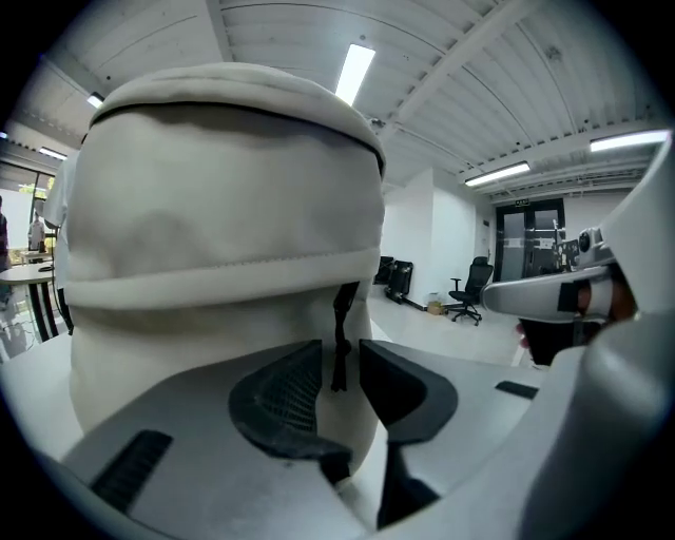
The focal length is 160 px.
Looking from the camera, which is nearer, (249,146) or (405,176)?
(249,146)

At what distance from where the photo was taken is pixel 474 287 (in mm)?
2210

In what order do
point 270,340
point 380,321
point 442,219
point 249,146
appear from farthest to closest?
point 442,219 > point 380,321 > point 270,340 > point 249,146

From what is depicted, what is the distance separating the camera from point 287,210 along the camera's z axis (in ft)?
0.28

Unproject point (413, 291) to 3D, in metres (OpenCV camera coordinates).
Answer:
(1.458, 0.512, 2.939)

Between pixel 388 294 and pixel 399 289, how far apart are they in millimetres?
337

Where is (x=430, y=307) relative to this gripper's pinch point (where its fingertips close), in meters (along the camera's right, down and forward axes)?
(1.607, 0.690, 2.441)

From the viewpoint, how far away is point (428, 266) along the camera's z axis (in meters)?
2.65

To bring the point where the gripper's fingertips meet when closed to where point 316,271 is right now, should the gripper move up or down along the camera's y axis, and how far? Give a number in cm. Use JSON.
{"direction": "up", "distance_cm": 5.0}

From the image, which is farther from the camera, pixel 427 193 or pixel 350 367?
pixel 427 193

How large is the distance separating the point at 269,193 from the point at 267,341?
8.9 cm

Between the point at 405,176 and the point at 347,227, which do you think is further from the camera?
the point at 405,176

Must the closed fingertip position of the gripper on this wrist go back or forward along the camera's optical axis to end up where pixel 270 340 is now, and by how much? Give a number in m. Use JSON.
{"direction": "back", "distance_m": 0.021}

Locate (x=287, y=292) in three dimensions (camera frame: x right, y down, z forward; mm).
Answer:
(-29, 15, 85)

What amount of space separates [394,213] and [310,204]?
3.97 m

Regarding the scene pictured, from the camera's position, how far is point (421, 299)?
2736 millimetres

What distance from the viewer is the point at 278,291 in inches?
3.22

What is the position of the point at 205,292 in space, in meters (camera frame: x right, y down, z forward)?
(-0.067, 0.014, 0.065)

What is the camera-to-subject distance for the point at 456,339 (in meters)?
1.67

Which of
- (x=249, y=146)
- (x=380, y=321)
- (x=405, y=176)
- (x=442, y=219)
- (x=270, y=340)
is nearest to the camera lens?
(x=249, y=146)

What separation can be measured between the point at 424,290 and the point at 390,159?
2.54 m

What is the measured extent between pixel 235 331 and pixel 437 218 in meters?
3.26

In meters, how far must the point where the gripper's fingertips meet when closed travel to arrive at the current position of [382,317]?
2.44

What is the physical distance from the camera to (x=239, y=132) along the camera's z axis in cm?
6.7

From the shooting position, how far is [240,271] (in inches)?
2.90

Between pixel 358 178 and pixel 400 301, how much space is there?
3.27 meters

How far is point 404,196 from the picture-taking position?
3.31 meters
